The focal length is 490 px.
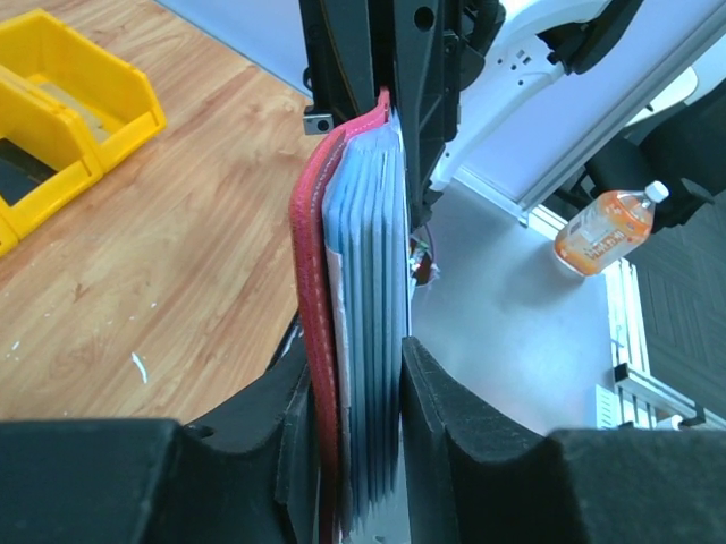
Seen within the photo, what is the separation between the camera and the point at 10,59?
0.56 metres

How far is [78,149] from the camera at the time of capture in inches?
20.27

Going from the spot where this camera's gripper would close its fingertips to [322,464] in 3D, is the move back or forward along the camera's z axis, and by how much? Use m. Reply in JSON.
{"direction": "back", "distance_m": 0.043}

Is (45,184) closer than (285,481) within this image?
No

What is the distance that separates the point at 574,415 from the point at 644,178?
202.4 cm

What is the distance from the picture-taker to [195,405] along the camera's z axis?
0.48 metres

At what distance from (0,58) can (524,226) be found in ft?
2.69

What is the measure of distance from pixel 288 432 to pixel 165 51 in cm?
80.8

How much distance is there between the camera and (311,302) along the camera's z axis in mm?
95

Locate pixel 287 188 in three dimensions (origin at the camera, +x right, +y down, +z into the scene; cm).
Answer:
(-10.7, -11.8, 69.9)

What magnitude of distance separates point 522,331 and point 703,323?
258.9cm

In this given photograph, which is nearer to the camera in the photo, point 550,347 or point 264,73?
point 550,347

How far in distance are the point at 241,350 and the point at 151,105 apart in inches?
12.76

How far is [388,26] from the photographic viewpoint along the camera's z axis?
193 mm

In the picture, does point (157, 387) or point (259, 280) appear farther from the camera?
point (259, 280)

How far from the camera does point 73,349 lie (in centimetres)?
45.8

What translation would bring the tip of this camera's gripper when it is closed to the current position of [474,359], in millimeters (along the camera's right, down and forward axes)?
(156, 103, 533)

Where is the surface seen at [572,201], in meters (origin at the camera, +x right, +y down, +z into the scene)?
(1.063, -0.359, 2.480)

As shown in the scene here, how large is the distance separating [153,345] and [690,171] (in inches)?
97.97

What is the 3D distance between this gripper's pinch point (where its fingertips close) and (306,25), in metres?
0.15

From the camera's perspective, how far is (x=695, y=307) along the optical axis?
278.9 cm

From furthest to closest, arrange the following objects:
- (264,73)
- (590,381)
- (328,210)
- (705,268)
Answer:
1. (705,268)
2. (264,73)
3. (590,381)
4. (328,210)

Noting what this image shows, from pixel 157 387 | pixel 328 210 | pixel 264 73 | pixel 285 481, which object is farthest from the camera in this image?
pixel 264 73

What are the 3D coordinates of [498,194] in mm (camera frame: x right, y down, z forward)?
(257, -147, 930)

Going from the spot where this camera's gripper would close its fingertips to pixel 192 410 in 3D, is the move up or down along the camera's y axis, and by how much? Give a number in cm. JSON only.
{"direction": "down", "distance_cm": 11.6}

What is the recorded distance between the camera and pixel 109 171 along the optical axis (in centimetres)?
58.2

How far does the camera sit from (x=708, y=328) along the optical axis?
271.8 centimetres
